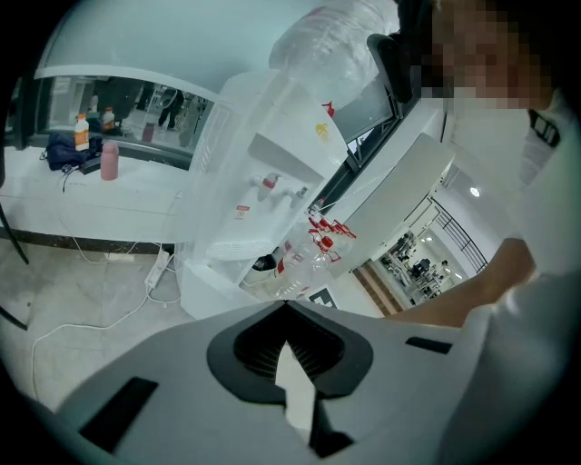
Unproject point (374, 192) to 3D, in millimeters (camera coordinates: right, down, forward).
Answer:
(850, -395, 1203)

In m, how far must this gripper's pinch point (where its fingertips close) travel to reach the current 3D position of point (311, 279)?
0.713

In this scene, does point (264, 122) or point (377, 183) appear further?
point (377, 183)

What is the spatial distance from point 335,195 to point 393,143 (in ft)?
2.770

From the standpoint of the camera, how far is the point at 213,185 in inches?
7.90

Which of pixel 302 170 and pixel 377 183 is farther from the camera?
pixel 377 183

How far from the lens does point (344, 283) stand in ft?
4.845

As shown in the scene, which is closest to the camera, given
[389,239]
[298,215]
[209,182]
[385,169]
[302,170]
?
[209,182]

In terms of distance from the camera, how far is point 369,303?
1455mm

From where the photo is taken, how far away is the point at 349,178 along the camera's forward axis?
1358mm

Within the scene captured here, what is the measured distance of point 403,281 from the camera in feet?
7.358

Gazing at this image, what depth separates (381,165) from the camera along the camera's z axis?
1150 mm

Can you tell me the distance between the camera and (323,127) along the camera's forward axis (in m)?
0.220

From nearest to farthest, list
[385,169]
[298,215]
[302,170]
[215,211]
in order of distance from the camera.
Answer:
[215,211]
[302,170]
[298,215]
[385,169]

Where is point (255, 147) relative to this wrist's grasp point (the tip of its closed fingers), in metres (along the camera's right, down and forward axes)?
(-0.062, -0.194, 0.093)

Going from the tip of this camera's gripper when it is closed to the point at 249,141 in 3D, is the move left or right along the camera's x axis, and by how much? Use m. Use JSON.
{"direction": "left", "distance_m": 0.066}

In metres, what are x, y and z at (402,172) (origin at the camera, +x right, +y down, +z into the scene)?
(1.080, -0.576, 1.018)

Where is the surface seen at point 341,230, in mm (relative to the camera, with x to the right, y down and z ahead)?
(433, -21, 1076)

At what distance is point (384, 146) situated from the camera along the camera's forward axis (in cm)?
111.8

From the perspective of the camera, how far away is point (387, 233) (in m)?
1.123

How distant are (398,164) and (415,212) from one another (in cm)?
52.4

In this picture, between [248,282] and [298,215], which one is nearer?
[298,215]

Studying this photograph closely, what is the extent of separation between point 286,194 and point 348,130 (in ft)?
4.121

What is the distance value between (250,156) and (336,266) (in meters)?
1.445

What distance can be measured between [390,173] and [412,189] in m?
0.256

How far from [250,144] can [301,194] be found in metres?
0.167

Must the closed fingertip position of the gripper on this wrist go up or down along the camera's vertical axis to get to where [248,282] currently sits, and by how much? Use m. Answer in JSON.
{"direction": "down", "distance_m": 0.221}
